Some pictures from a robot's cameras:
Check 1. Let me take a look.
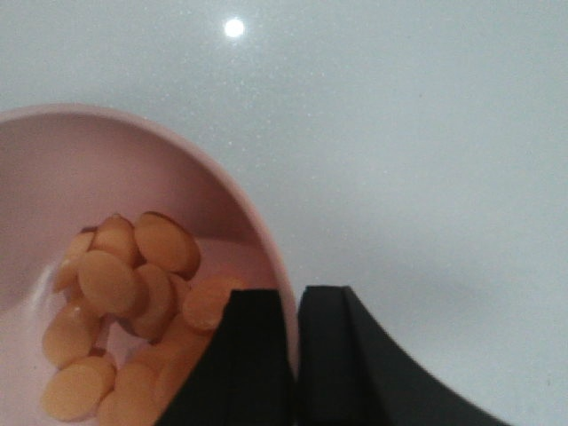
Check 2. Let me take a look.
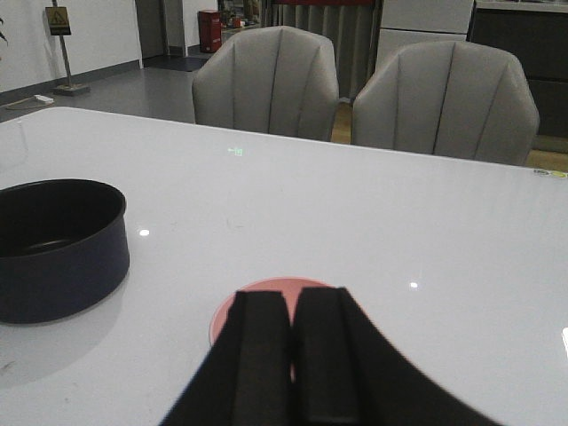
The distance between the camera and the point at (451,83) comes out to 1242 millimetres.
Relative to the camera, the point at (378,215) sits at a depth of 657 millimetres.
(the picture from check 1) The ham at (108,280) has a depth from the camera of 153 millimetres.
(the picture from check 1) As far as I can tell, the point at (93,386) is 156 millimetres from the camera.
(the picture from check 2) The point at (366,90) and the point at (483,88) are 310 millimetres apart.
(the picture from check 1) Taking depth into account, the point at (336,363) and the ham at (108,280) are 99 millimetres apart.
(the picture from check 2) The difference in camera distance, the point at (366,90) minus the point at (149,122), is 202 millimetres.
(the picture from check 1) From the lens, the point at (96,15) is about 190 millimetres away.
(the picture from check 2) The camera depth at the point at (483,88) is 1191 millimetres.
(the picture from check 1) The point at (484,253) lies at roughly 159 millimetres from the camera.
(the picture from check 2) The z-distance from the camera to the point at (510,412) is 363 millimetres.
